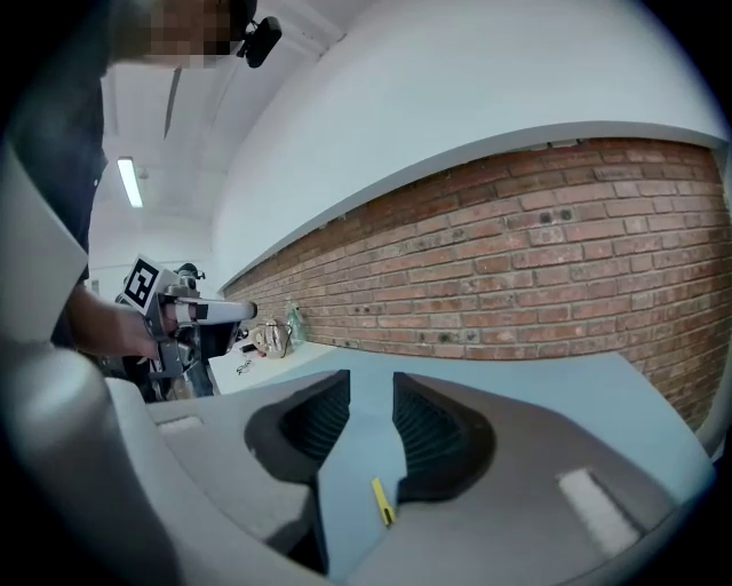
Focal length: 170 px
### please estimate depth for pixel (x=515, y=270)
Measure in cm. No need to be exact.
43 cm.

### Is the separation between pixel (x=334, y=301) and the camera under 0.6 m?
Nope.

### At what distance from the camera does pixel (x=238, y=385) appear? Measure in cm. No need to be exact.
56 cm.

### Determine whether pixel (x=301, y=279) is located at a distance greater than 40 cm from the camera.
Yep.

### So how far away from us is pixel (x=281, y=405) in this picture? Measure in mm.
52 mm.

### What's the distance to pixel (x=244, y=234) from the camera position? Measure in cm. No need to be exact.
136 cm.

